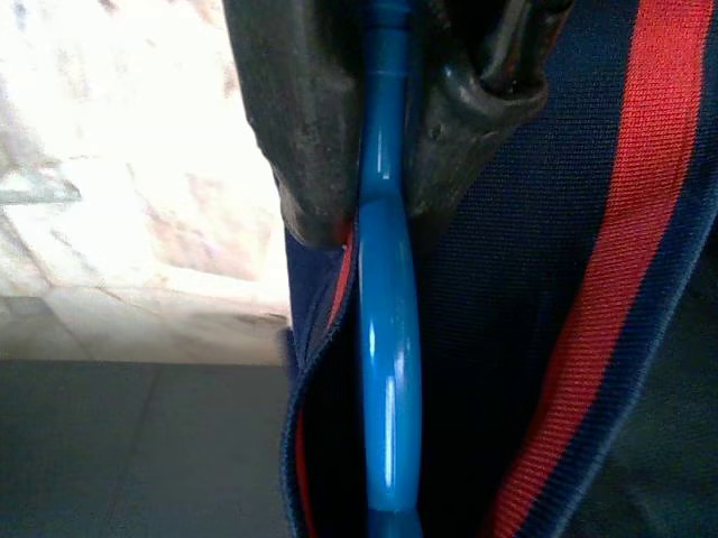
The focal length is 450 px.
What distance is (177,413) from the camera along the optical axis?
33.32 inches

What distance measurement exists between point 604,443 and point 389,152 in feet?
0.196

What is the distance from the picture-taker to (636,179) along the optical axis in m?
0.094

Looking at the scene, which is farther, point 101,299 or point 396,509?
point 101,299

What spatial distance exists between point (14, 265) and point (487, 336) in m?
1.221

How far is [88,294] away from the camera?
3.462 feet

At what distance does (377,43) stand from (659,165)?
6.8cm

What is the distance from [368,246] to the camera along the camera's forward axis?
0.064m

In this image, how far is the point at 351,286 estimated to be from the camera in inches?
2.68

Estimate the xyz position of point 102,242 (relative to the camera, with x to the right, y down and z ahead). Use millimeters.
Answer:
(-558, -73, 954)

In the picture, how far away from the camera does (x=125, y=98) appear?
74.8 cm

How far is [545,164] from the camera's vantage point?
0.098m

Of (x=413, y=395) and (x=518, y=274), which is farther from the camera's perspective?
(x=518, y=274)

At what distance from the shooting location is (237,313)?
3.578 feet

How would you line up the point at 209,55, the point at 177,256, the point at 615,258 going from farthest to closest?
the point at 177,256 → the point at 209,55 → the point at 615,258

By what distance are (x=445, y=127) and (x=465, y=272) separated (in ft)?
0.160

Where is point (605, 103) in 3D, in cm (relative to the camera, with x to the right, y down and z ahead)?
(5.3, -3.8, 9.6)

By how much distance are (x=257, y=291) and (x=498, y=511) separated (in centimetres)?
99.9

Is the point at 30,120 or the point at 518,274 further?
the point at 30,120

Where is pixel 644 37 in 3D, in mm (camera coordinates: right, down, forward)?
(60, -51, 94)

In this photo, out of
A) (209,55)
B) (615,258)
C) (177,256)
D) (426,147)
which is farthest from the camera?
(177,256)

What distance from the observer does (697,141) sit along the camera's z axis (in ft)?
0.298

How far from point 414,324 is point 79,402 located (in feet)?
3.255
